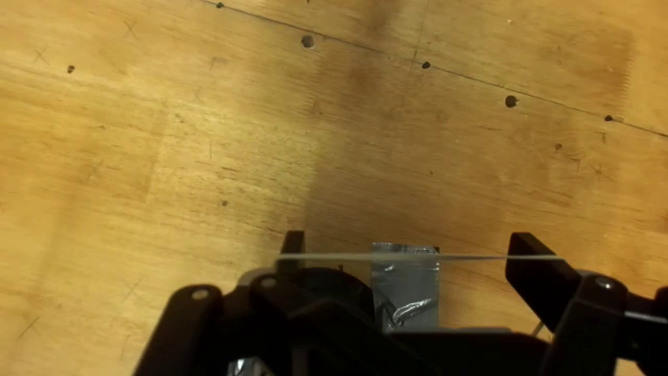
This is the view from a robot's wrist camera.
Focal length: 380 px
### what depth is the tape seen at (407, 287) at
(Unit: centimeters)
27.0

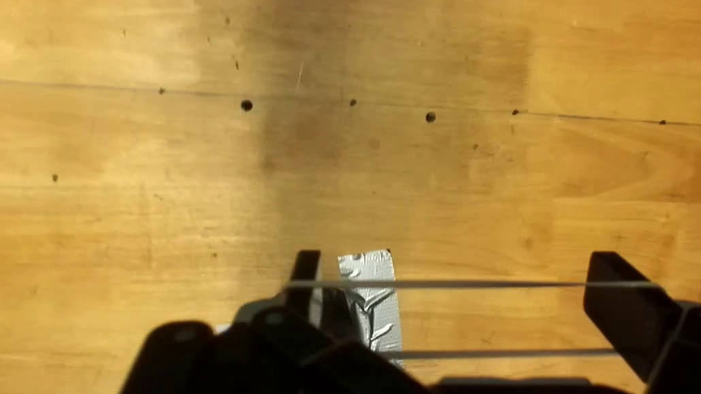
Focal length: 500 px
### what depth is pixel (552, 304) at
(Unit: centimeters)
47.3

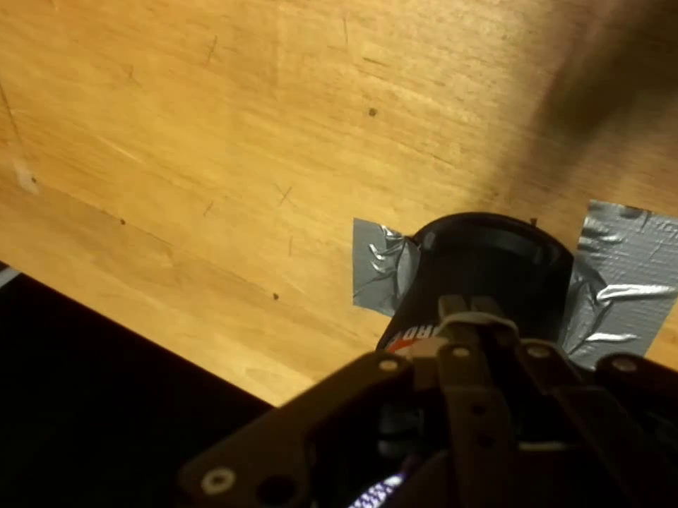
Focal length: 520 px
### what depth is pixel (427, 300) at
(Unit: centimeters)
23.4

